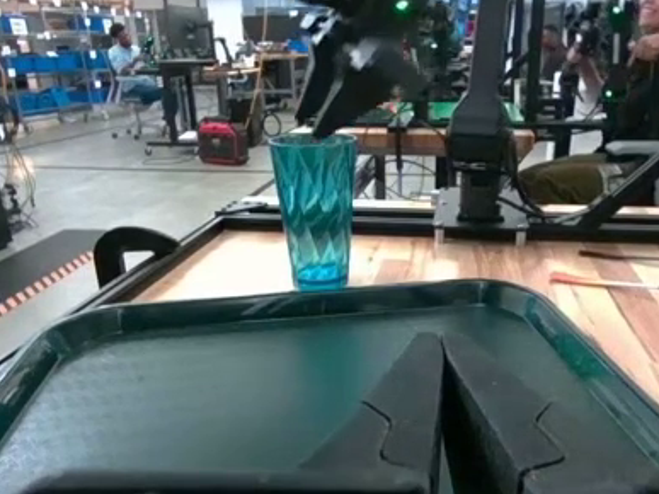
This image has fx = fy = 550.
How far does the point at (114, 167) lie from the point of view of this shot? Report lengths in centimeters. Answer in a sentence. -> The depth of the point at (114, 167) is 476.2 cm.
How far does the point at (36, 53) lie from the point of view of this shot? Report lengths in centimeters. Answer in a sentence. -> The depth of the point at (36, 53) is 506.1 cm.
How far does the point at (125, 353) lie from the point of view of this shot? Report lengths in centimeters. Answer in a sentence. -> The depth of the point at (125, 353) is 48.1 cm.
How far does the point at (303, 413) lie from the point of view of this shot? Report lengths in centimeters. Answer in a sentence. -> The depth of the point at (303, 413) is 38.4 cm.
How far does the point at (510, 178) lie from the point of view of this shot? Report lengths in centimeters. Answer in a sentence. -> The depth of the point at (510, 178) is 73.7 cm.
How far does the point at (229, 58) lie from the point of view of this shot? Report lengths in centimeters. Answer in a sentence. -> The depth of the point at (229, 58) is 508.3 cm.
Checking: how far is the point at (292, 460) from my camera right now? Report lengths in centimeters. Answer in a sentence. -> From where the picture was taken, the point at (292, 460) is about 33.9 cm away.
